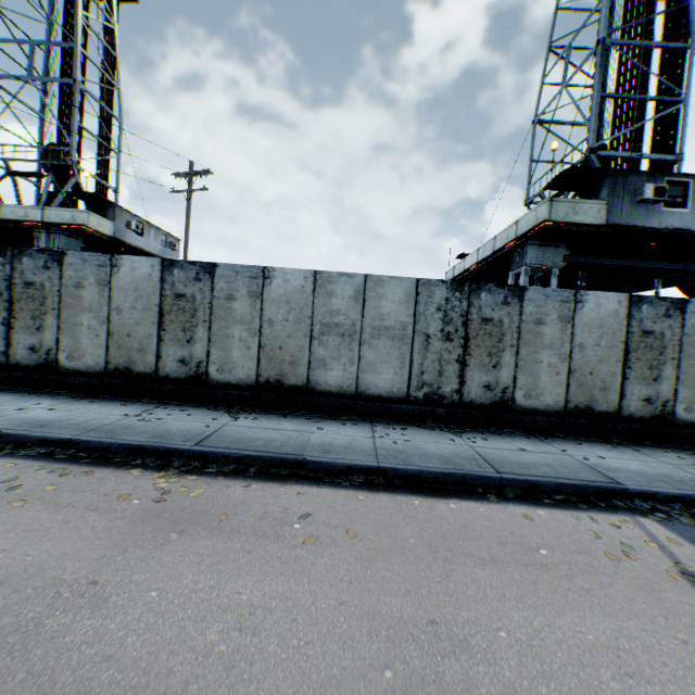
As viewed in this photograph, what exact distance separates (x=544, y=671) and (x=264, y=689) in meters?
1.83

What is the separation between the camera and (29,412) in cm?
663

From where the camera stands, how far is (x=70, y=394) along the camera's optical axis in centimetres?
833

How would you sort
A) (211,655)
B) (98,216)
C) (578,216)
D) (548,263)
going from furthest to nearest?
(98,216) → (548,263) → (578,216) → (211,655)

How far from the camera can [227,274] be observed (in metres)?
8.30

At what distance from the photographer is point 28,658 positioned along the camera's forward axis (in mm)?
2129

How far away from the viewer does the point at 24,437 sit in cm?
546

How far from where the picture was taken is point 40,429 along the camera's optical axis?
5703 mm

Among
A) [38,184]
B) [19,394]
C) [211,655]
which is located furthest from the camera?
[38,184]

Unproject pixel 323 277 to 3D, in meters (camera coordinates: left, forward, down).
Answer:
(0.58, 8.24, -1.66)

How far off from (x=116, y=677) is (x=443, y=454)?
16.6 feet

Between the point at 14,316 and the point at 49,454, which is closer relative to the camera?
the point at 49,454

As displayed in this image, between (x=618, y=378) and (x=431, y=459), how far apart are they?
558cm

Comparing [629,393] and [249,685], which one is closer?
[249,685]

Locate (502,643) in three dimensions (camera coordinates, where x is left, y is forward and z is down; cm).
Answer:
(-112, 252, 214)

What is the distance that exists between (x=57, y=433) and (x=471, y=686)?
644 cm

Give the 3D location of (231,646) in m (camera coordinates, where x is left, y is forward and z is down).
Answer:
(0.77, 2.32, 2.00)

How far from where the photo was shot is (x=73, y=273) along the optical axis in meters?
8.40

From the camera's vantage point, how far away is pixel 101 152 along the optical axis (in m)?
24.2

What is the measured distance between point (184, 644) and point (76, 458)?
13.4 feet

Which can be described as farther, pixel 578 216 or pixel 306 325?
pixel 578 216

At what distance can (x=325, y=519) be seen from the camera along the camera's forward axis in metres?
4.01

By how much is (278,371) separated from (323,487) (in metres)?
3.96
